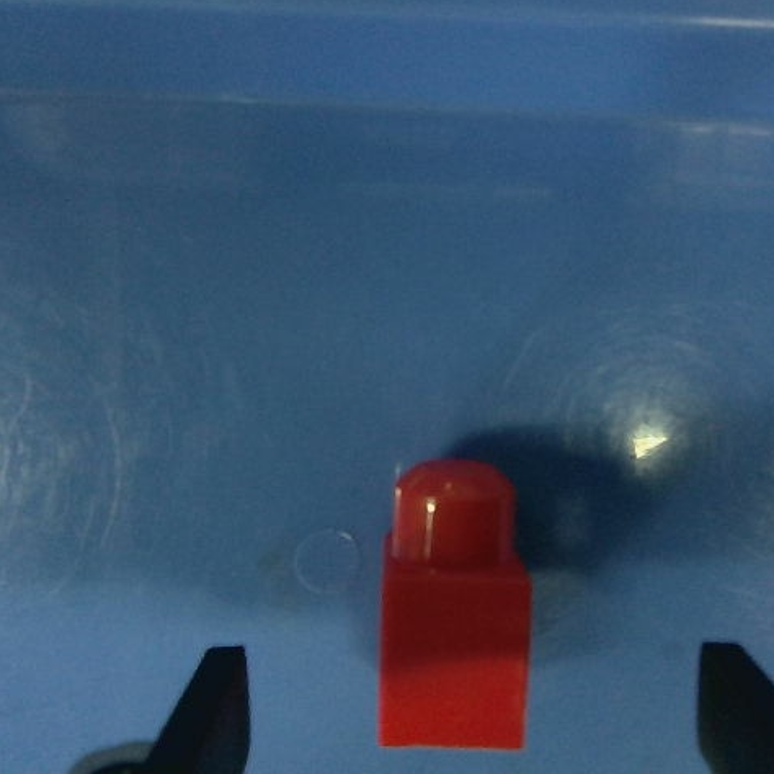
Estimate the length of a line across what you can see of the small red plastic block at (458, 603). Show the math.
Actual size ~ 3.0 cm
Edge pixels: (382, 601), (529, 606)
Apparent size = sqrt((529 - 382)**2 + (606 - 601)**2) = 147 px
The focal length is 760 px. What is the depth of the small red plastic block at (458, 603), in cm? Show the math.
Depth = focal length * actual size / apparent size = 760 * 3.0 / 147 = 15.5 cm
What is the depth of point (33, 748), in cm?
18.9
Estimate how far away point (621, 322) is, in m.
0.18
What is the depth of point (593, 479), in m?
0.18
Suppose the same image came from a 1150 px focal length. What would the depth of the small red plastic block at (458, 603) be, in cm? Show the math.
Depth = focal length * actual size / apparent size = 1150 * 3.0 / 147 = 23.5 cm
